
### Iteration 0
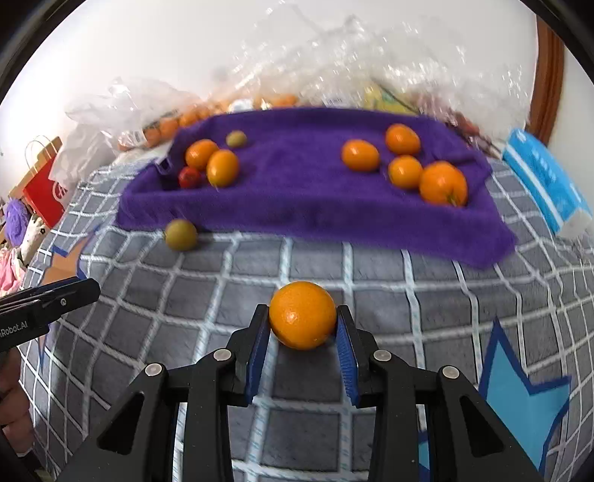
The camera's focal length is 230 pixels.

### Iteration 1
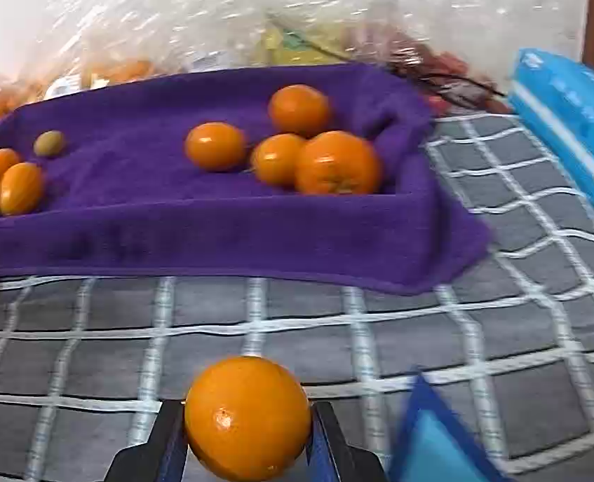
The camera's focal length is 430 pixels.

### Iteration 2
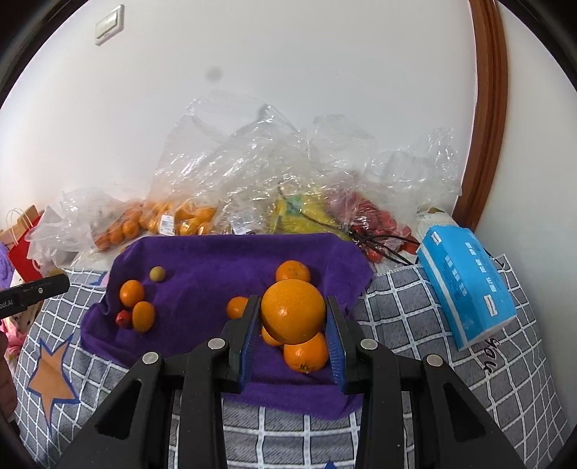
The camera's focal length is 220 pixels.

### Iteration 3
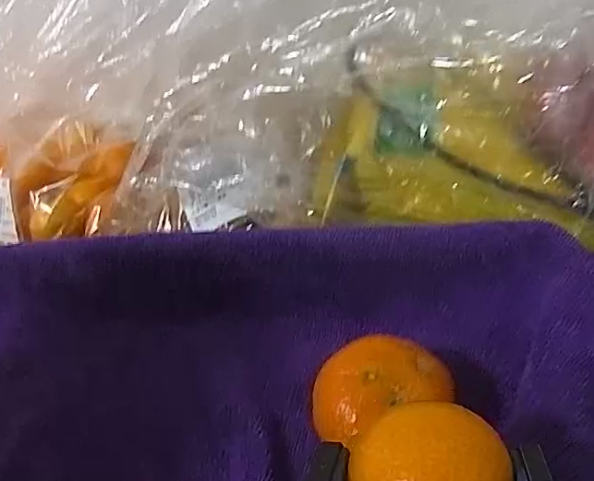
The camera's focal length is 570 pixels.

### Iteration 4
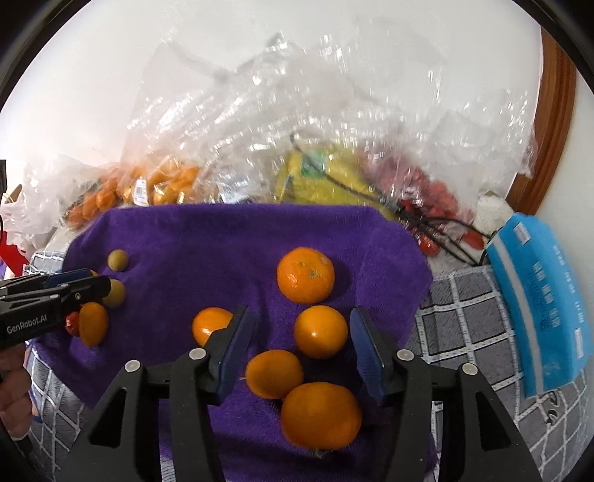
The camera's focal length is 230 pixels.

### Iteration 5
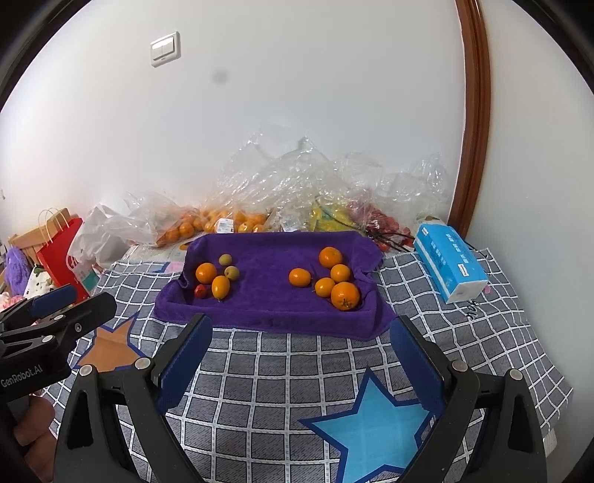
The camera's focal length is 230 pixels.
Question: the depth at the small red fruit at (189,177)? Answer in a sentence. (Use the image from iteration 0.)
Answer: Seen from the camera, the small red fruit at (189,177) lies at a depth of 8.4in.

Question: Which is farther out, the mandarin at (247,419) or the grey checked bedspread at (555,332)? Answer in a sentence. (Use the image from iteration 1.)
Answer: Between the mandarin at (247,419) and the grey checked bedspread at (555,332), the greater distance from the camera belongs to the grey checked bedspread.

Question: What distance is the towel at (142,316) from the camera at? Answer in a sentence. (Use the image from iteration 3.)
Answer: Along the camera's viewing axis, the towel at (142,316) is 9.2in out.

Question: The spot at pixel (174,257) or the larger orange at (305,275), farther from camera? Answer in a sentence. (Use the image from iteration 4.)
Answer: Looking at the spot at pixel (174,257) and the larger orange at (305,275), the one further back is the spot at pixel (174,257).

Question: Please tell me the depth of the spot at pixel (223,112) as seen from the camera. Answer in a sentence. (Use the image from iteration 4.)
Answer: The z-distance from the camera to the spot at pixel (223,112) is 8.9in.

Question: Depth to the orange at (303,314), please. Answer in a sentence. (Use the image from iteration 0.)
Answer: The camera is separated from the orange at (303,314) by 3.9in.

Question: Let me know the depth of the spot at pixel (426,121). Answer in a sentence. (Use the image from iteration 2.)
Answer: The photo places the spot at pixel (426,121) at a depth of 13.0in.

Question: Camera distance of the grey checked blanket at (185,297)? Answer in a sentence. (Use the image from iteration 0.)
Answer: In camera coordinates, the grey checked blanket at (185,297) has a depth of 5.7in.

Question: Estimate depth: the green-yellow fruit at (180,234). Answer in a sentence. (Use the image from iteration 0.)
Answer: In camera coordinates, the green-yellow fruit at (180,234) has a depth of 6.3in.

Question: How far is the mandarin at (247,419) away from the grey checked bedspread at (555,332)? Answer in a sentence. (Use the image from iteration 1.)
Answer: As the crow flies, the mandarin at (247,419) to the grey checked bedspread at (555,332) is 5.2in.

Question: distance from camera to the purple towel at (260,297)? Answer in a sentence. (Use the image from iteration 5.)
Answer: The purple towel at (260,297) is at a depth of 14.7in.

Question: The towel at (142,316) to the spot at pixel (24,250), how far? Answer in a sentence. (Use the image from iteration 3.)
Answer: The distance separating the towel at (142,316) and the spot at pixel (24,250) is roughly 2.9in.

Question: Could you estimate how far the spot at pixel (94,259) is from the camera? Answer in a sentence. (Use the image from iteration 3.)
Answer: The range from the camera to the spot at pixel (94,259) is 9.3in.

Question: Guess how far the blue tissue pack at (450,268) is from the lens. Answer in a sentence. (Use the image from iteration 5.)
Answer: The photo places the blue tissue pack at (450,268) at a depth of 12.5in.

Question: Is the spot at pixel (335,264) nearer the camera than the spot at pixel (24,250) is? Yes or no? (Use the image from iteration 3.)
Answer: yes

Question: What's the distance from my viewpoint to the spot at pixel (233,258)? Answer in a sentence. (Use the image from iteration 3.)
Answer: Looking through the camera, the spot at pixel (233,258) is about 8.5in away.

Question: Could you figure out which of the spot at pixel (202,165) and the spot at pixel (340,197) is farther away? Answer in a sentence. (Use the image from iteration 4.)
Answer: Checking the spot at pixel (202,165) against the spot at pixel (340,197), the farther from the camera turns out to be the spot at pixel (202,165).

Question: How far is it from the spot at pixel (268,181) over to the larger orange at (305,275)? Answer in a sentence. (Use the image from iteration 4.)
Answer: From the spot at pixel (268,181) to the larger orange at (305,275) it is 4.7in.

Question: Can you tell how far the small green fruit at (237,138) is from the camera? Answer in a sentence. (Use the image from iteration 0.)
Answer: In camera coordinates, the small green fruit at (237,138) has a depth of 10.5in.

